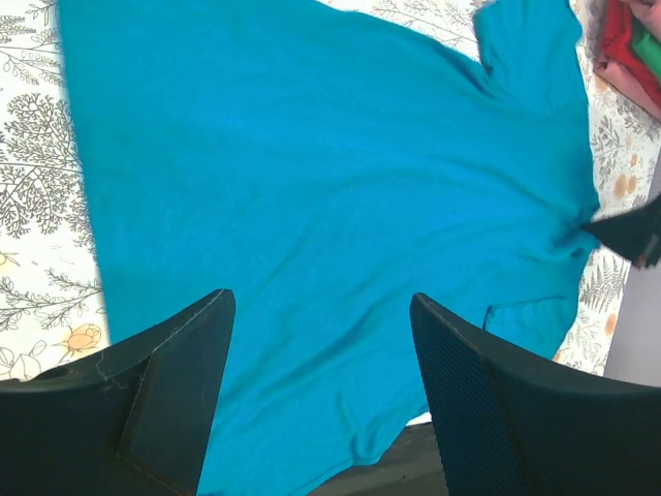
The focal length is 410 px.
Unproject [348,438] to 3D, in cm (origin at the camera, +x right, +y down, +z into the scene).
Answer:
(2.6, 18.4, 39.7)

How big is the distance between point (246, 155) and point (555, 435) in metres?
0.271

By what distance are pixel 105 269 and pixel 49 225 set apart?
0.041 meters

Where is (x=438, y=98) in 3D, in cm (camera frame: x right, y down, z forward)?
(11.1, -14.7, 38.6)

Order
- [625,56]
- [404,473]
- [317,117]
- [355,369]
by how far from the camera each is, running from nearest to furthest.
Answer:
[317,117] < [355,369] < [404,473] < [625,56]

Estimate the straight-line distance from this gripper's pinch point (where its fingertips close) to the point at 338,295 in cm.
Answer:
21.4

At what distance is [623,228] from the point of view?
0.517 m

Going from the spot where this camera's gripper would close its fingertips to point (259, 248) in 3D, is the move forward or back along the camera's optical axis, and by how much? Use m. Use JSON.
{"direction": "forward", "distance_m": 0.164}

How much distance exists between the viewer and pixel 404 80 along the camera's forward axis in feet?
1.184

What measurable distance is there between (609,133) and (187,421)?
2.263 feet

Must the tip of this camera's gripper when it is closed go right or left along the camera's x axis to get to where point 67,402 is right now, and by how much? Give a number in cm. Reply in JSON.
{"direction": "left", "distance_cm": 3.4}

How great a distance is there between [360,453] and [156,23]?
402mm

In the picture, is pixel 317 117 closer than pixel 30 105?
No

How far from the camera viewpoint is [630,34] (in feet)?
1.579

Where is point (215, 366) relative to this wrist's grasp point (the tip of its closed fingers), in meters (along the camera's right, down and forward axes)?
(-0.033, 0.018, -0.021)

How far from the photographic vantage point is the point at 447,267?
43.2 cm

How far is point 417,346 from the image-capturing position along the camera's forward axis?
13.7 cm

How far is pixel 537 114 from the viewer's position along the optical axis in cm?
47.4

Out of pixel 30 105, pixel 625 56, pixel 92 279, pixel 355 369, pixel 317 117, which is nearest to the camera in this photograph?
pixel 30 105

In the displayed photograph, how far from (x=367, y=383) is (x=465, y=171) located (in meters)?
0.239

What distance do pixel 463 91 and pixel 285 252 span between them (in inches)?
9.68

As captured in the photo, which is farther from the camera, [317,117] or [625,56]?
[625,56]

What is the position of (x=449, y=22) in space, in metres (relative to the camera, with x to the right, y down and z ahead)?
(0.121, -0.217, 0.380)

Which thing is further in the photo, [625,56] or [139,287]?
[625,56]

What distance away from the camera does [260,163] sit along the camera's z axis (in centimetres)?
30.1

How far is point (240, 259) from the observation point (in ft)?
1.007

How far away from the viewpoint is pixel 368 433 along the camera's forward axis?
40.9 centimetres
